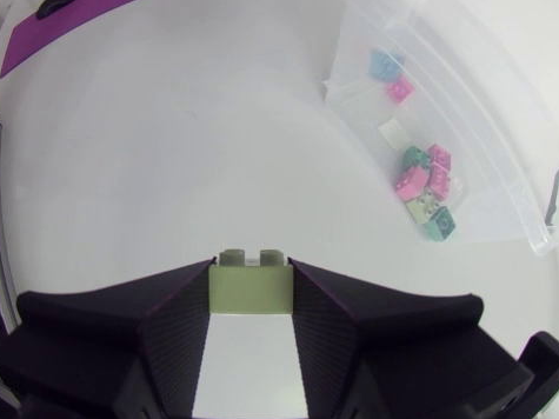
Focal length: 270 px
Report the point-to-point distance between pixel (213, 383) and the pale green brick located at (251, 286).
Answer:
Roughly 20.2 cm.
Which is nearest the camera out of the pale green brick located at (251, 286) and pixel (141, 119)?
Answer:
The pale green brick located at (251, 286) is closest.
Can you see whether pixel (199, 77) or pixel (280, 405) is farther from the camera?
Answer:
My answer is pixel (199, 77).
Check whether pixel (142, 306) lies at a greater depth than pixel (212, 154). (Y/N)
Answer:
N
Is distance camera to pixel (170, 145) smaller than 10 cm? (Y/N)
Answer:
N
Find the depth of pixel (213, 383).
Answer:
Roughly 22.4 cm.
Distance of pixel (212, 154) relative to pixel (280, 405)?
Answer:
About 28.4 cm apart.
